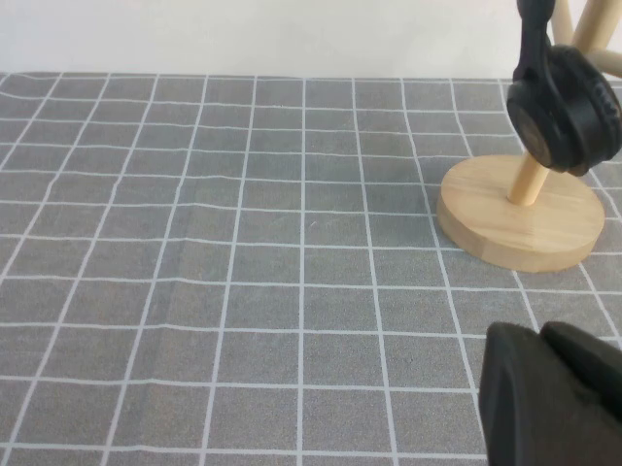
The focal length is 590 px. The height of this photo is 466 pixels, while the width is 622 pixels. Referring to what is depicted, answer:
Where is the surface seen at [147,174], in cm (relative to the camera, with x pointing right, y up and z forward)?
(-15.3, 6.0, 54.7)

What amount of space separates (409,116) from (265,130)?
0.150 meters

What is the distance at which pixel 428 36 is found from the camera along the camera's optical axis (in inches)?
25.46

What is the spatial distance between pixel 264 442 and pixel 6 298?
0.741ft

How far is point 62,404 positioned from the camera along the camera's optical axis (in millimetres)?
363

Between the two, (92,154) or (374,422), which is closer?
(374,422)

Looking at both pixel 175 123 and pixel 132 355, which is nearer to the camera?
pixel 132 355

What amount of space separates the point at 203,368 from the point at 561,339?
306mm

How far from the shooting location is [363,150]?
0.570m

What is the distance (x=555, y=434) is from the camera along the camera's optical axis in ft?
0.250

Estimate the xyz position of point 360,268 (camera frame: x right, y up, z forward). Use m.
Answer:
(0.036, -0.023, 0.449)

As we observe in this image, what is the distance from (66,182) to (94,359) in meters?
0.216

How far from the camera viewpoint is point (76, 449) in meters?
0.340

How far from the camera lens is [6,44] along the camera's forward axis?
62.7cm

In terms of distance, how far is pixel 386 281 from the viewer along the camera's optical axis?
1.435 ft

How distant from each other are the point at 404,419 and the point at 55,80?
55.9cm

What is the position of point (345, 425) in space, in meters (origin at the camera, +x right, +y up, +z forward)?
(0.019, -0.110, 0.349)

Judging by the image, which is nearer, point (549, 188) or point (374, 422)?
point (374, 422)

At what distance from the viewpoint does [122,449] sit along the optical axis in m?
0.340

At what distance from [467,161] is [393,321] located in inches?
7.48

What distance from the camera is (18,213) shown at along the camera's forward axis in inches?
19.92
